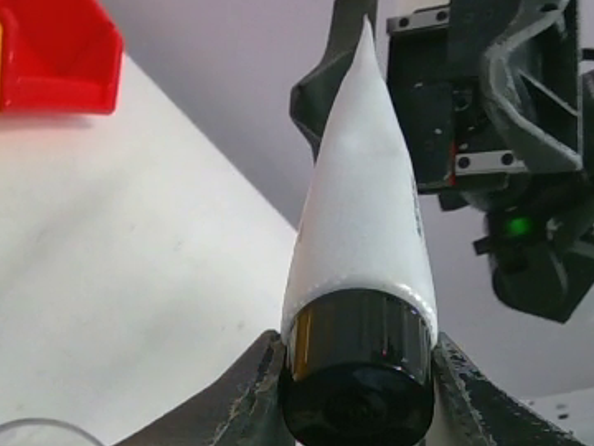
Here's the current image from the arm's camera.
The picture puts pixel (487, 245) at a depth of 0.39m.
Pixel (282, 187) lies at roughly 0.83m from the camera.
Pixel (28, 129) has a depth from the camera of 0.57m.
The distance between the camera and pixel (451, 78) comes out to 0.30m.
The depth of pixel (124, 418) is 0.47m.
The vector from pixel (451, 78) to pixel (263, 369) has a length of 0.23m.
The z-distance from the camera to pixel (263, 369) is 0.11m.
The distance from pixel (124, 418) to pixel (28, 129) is 0.26m.
